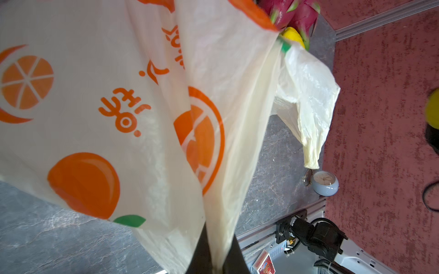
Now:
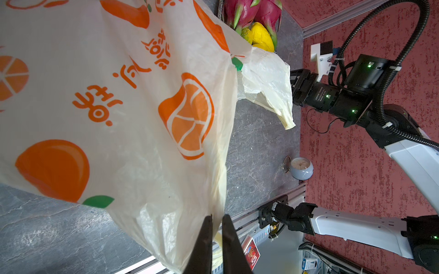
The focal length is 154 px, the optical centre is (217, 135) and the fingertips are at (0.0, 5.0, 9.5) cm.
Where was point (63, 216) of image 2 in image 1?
[90, 226]
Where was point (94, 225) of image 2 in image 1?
[118, 235]
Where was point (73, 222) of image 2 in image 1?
[99, 231]
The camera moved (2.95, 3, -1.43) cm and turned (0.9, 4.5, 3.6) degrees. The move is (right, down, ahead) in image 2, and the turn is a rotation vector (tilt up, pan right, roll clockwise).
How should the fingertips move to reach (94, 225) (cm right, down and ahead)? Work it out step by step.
Same point in image 1: (118, 235)
Lens distortion: small
Without the rotation = (118, 235) rotated by (-0.9, -4.5, -3.6) degrees = (106, 251)
Shift in y = 251 - 225 = 26 px
Pixels from centre = 251 - 135 = 116 px
Depth = (focal length · move down - pixels from centre · move ahead) / shift = (154 · 3 - 116 · (-1.43)) / 26 = (462 - (-165.88)) / 26 = 627.88 / 26 = 24.1 cm
Right of the camera ≈ -19.3 cm
Down from the camera ≈ 13.2 cm
From the fingertips = (right, down, depth) - fingertips = (-19.3, 13.2, 24.1) - (0.0, 5.0, 9.5) = (-19.3, 8.2, 14.6) cm
Between the fingers? no
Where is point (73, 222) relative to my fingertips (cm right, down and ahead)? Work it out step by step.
Same point in image 1: (99, 231)
Lens distortion: small
Without the rotation = (99, 231) rotated by (-0.9, -4.5, -3.6) degrees = (84, 249)
Shift in y = 249 - 222 = 27 px
Pixels from centre = 249 - 135 = 114 px
Depth = (focal length · move down - pixels from centre · move ahead) / shift = (154 · 3 - 114 · (-1.43)) / 27 = (462 - (-163.02)) / 27 = 625.02 / 27 = 23.1 cm
Right of the camera ≈ -21.7 cm
Down from the camera ≈ 12.2 cm
From the fingertips = (right, down, depth) - fingertips = (-21.7, 12.2, 23.1) - (0.0, 5.0, 9.5) = (-21.7, 7.2, 13.6) cm
Between the fingers? no
